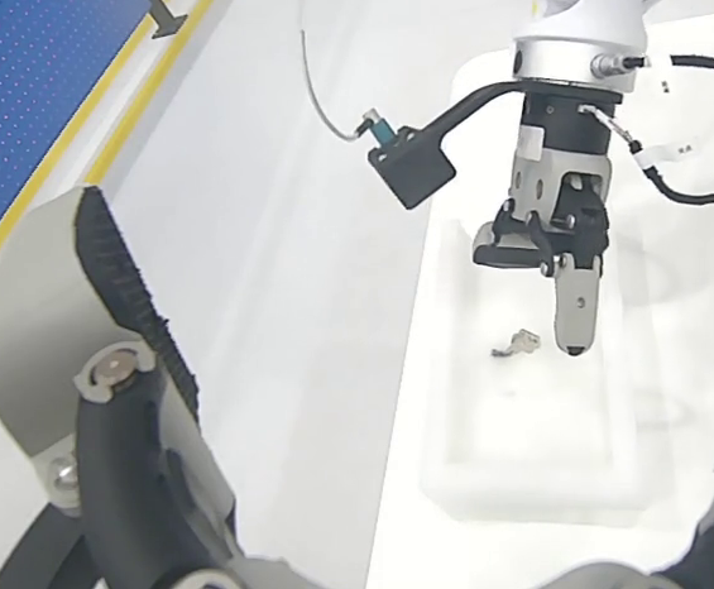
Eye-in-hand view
dist the spot at (276, 312) to the spot at (479, 574), in millimeters? Just the number. 1130
closer one? the spot at (276, 312) / the spot at (264, 97) spot at (276, 312)
does the spot at (479, 363) exceed 1000 mm in distance from the camera No.
Please determine how far apart the spot at (264, 97) and the spot at (47, 133) are. In millimeters, please. Just the number. 814
